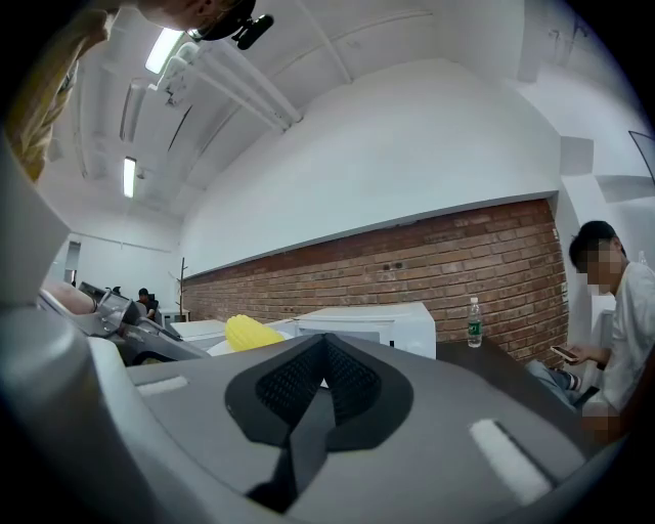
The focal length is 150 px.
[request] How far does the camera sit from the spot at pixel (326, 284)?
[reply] 41.1 in
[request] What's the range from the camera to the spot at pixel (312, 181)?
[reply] 41.7 in
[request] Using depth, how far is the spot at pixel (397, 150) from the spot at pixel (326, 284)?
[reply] 38.1 in
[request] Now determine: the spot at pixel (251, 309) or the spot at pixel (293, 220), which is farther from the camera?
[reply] The spot at pixel (251, 309)
